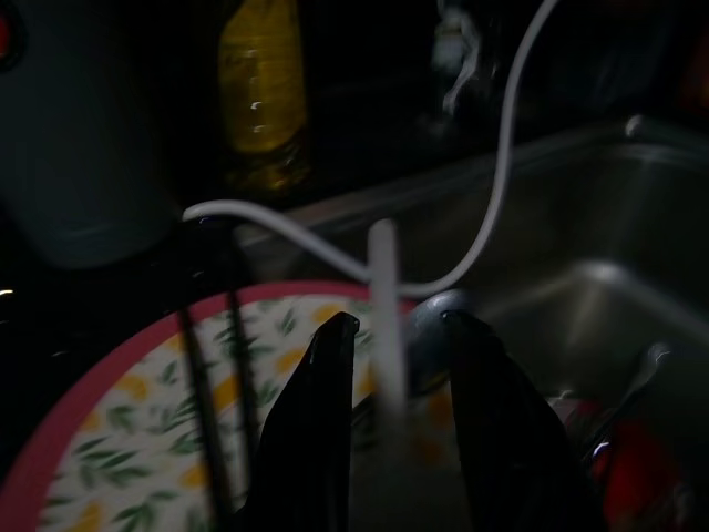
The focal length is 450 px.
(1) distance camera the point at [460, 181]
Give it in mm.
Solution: About 472 mm.
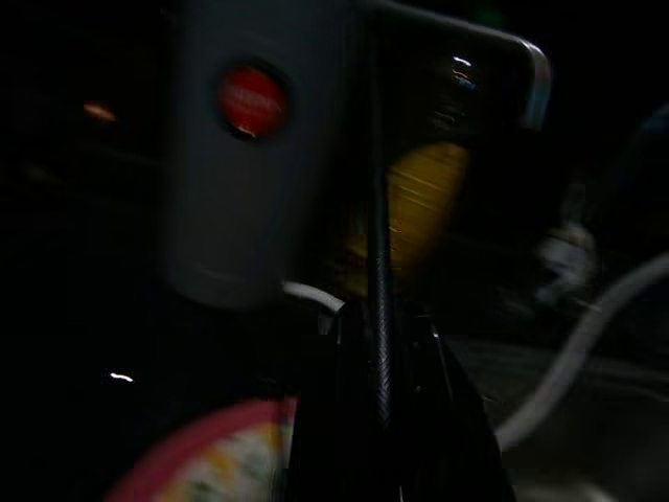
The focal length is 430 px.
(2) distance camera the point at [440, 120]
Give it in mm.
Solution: About 348 mm.
